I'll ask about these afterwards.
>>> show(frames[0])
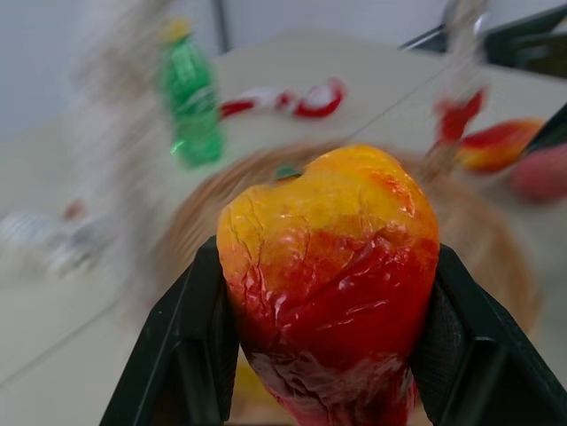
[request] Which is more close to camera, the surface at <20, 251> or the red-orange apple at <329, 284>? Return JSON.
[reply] {"result": "red-orange apple at <329, 284>"}
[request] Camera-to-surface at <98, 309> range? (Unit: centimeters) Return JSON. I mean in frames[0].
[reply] {"result_cm": 28.4}
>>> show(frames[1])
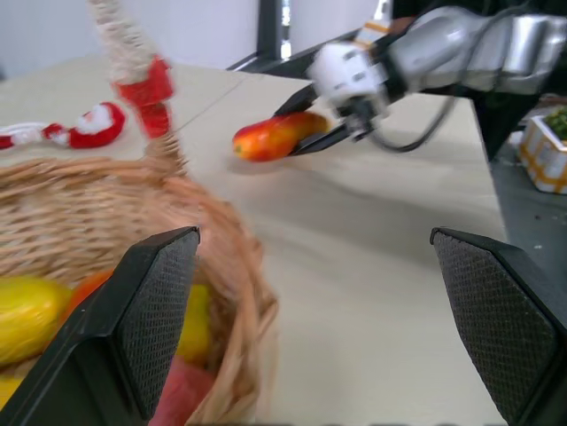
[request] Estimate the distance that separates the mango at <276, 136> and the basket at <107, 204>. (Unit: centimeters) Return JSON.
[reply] {"result_cm": 18.8}
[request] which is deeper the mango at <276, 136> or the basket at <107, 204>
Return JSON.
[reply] {"result": "mango"}
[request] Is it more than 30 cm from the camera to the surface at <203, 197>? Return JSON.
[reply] {"result": false}
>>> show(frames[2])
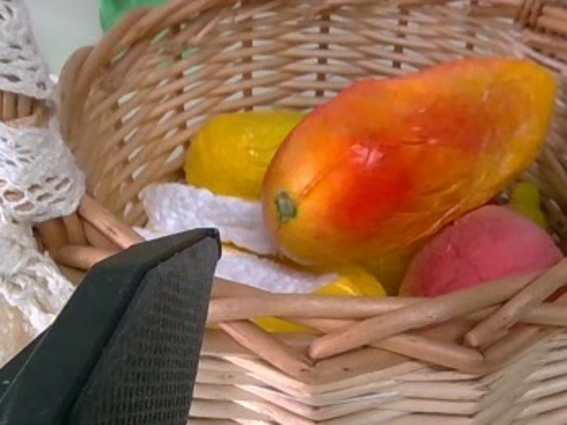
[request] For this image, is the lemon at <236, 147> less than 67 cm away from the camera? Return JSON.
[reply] {"result": true}
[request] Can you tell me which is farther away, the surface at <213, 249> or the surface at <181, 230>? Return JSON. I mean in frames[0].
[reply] {"result": "surface at <181, 230>"}
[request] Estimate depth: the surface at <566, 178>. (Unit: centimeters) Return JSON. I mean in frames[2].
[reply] {"result_cm": 24.9}
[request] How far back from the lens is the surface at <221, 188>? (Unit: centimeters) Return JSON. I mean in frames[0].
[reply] {"result_cm": 24.8}
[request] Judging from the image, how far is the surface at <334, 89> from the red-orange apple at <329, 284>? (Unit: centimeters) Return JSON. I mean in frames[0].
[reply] {"result_cm": 45.9}
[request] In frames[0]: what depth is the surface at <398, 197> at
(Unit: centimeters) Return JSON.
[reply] {"result_cm": 7.0}
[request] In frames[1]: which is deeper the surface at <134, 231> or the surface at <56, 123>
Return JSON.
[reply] {"result": "surface at <56, 123>"}
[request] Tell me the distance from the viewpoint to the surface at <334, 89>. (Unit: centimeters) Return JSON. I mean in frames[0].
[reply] {"result_cm": 47.9}
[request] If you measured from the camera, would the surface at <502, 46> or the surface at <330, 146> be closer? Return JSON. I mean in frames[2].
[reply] {"result": "surface at <330, 146>"}
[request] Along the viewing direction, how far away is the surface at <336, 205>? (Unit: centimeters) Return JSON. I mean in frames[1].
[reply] {"result_cm": 33.6}
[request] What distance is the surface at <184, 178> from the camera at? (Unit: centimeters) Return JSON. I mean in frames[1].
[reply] {"result_cm": 18.8}
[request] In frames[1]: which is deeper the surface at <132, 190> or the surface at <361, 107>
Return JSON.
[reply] {"result": "surface at <361, 107>"}
